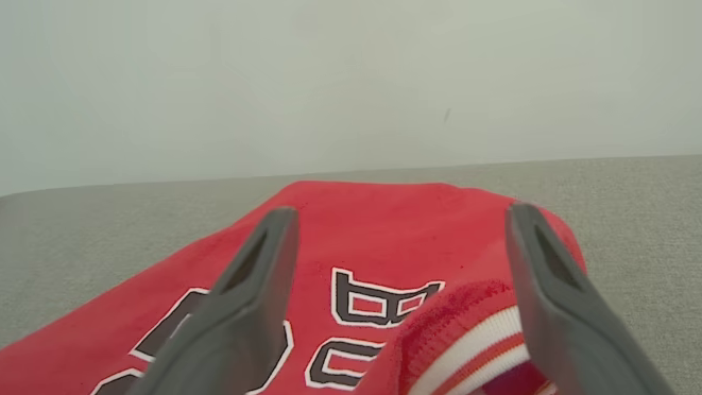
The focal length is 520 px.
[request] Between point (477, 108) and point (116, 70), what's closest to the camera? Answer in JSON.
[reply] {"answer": "point (477, 108)"}
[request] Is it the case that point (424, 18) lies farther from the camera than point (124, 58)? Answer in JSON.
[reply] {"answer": false}
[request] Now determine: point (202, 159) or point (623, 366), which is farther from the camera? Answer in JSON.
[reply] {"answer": "point (202, 159)"}
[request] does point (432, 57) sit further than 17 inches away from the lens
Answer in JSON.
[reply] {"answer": true}
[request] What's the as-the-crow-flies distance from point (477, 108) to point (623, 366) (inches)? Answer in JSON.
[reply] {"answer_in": 21.8}
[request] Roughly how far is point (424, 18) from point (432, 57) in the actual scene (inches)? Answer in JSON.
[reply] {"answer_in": 1.7}
